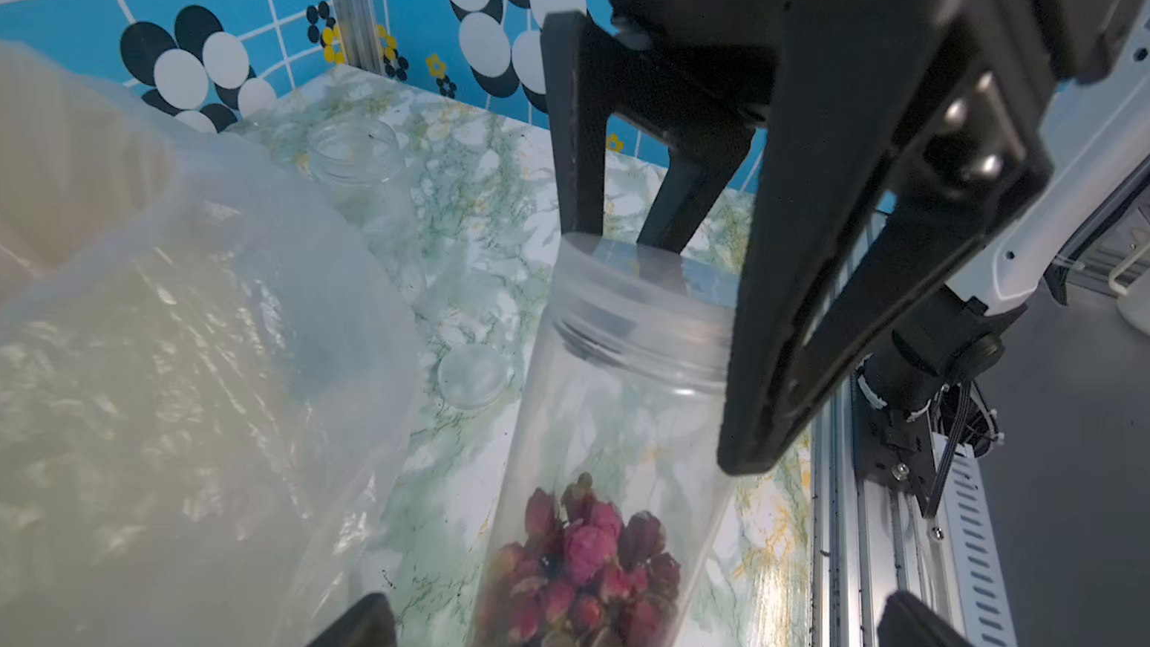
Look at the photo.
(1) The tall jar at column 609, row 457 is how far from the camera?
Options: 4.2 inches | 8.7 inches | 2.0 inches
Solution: 4.2 inches
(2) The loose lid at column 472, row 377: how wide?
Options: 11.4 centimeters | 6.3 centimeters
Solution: 6.3 centimeters
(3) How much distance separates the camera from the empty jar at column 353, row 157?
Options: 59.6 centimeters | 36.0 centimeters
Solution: 59.6 centimeters
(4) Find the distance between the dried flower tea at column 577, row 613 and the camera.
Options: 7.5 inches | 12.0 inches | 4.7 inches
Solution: 4.7 inches
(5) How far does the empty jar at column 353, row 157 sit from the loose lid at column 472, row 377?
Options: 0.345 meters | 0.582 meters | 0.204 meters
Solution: 0.345 meters
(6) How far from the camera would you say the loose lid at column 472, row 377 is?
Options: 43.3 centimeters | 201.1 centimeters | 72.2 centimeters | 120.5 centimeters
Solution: 43.3 centimeters
